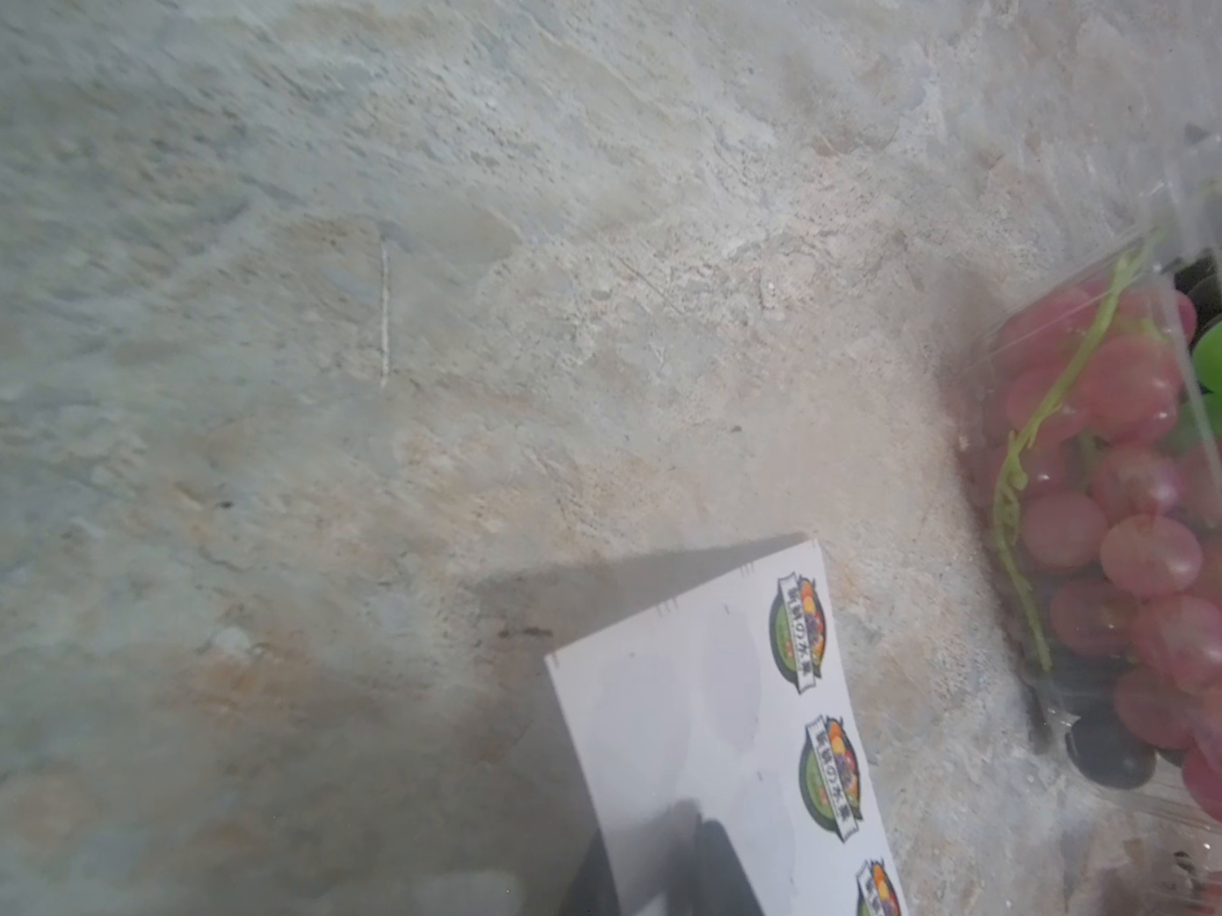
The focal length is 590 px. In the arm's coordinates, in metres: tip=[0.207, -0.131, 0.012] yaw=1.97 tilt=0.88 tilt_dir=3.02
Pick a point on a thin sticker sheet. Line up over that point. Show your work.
Thin sticker sheet: at (702, 696)
Where the gripper would land: (664, 838)
Offset right in the image: about 0.004 m
Offset up in the image: about 0.021 m
Image right, in the arm's axes = (cos(yaw), sin(yaw)) = (cos(1.97), sin(1.97)) = (-0.389, 0.921)
Image up, in the arm's axes = (-sin(yaw), cos(yaw)) = (-0.921, -0.389)
Move = offset right * image right + offset up * image up = 0.004 * (-0.389, 0.921) + 0.021 * (-0.921, -0.389) = (-0.021, -0.004) m
New position = tip + move = (0.207, -0.131) + (-0.021, -0.004) = (0.186, -0.135) m
Distance to move = sqrt((-0.021)^2 + (-0.004)^2) = 0.021 m
Lined up before the move (within 0.02 m)? 0.021 >= 0.02, so no
